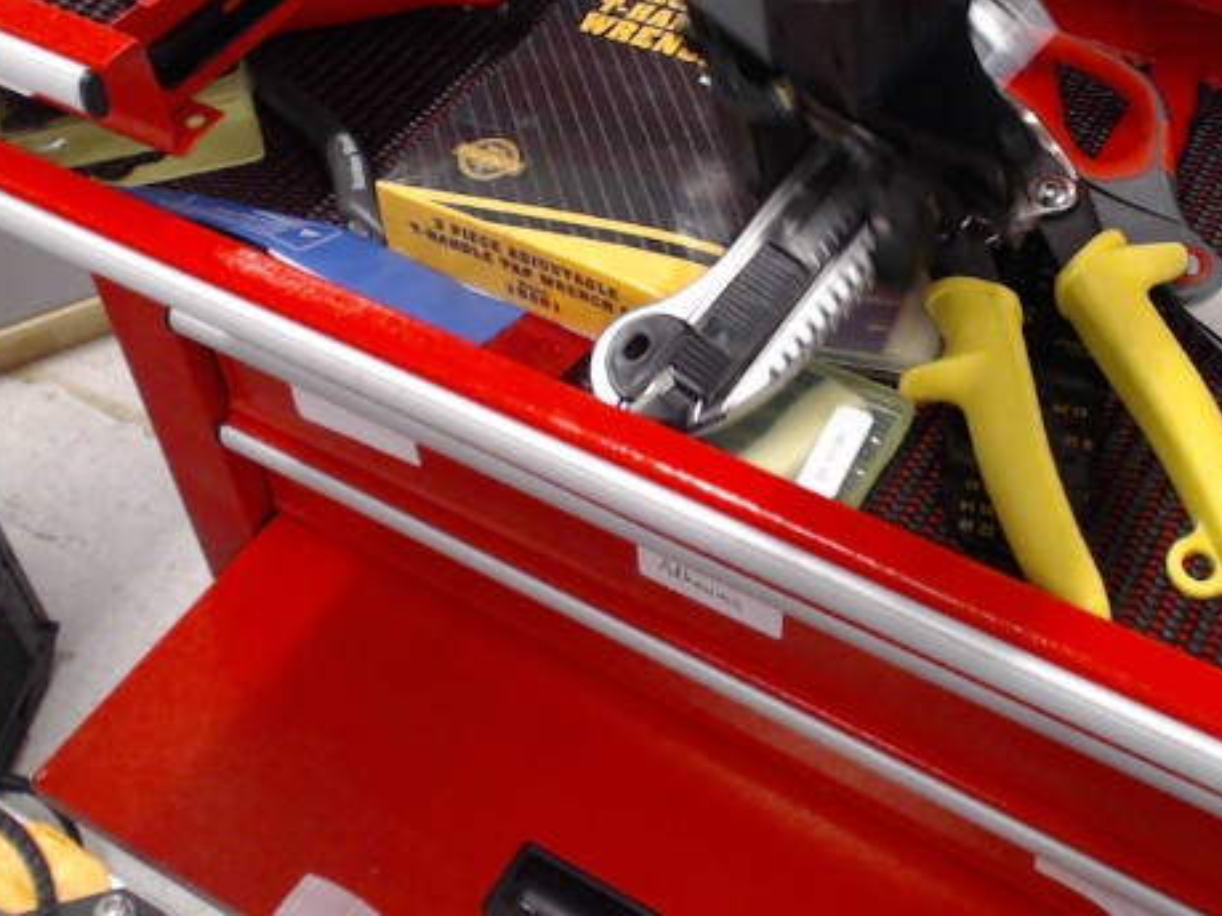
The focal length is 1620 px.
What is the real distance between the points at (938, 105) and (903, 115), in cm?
0.8
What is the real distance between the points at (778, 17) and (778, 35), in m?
0.007
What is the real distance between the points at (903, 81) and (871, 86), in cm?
1.3
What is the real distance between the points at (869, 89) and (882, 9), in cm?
2.1
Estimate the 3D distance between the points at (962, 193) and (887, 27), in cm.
4.5
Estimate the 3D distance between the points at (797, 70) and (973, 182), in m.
0.05
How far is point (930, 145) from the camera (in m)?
0.35
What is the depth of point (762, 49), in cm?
36.4
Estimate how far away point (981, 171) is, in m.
0.36
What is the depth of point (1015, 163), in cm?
34.2
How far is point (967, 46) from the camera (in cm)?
35.9
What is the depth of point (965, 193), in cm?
36.1
